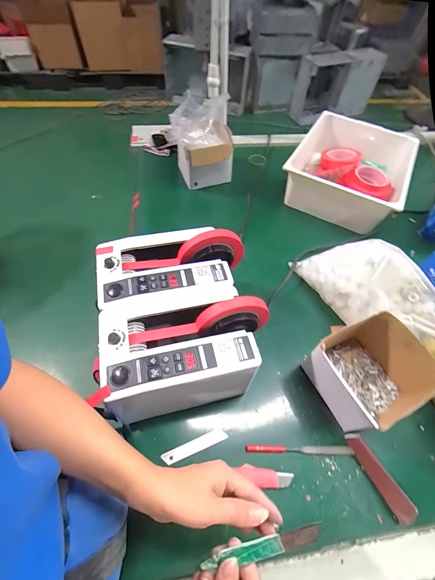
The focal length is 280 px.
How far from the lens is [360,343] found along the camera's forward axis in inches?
20.77

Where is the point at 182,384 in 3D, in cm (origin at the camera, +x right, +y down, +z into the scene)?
(-4.4, 11.9, 34.7)

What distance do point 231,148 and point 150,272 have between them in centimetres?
45.3

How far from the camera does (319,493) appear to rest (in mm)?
409

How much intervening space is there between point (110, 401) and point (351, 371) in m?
0.41

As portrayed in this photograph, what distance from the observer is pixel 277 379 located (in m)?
0.50

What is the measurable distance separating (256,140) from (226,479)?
3.223ft

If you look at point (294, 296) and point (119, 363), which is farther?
point (294, 296)

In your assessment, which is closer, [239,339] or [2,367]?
[2,367]

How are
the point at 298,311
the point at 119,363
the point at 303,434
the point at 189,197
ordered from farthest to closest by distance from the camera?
the point at 189,197 > the point at 298,311 > the point at 303,434 > the point at 119,363

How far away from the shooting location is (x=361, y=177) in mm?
712

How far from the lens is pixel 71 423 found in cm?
26.6

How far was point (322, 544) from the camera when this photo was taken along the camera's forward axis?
1.242 ft

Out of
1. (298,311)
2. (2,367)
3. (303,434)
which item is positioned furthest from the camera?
(298,311)

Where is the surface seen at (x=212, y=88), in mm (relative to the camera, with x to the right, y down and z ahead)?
(-16, -637, 870)

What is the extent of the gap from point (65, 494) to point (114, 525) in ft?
0.23

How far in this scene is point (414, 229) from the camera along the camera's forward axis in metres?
0.76

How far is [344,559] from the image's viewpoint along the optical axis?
36.3 centimetres

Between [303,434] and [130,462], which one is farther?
[303,434]

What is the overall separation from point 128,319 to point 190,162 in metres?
0.48

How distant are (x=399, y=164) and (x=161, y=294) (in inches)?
33.24

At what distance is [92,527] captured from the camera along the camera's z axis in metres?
0.29

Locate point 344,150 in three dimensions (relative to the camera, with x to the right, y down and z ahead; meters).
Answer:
(0.384, -0.421, 0.833)
